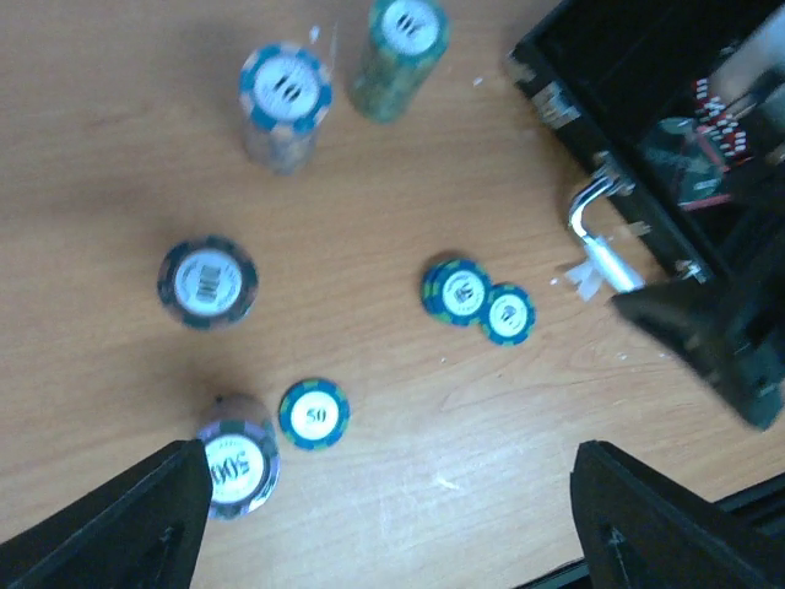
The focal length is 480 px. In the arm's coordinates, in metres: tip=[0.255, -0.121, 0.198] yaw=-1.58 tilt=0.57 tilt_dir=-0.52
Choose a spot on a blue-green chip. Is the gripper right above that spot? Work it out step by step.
Blue-green chip: pixel (314, 411)
Where the gripper would land: (294, 376)
Error right in the picture: about 0.011 m
Error up in the picture: about -0.020 m
Picture right, in the arm's axes = (cos(yaw), sin(yaw)) = (cos(-1.58), sin(-1.58)) = (-0.009, -1.000)
Picture up, in the arm's axes = (-sin(yaw), cos(yaw)) = (1.000, -0.009)
Move = error right * picture right + error up * picture up = 0.011 * (-0.009, -1.000) + (-0.020) * (1.000, -0.009) = (-0.020, -0.011) m
New position = tip + move = (0.255, -0.121) + (-0.020, -0.011) = (0.235, -0.132) m
Length of the move = sqrt((-0.020)^2 + (-0.011)^2) = 0.023 m
Lined up (within 0.02 m)? 0.023 >= 0.02, so no
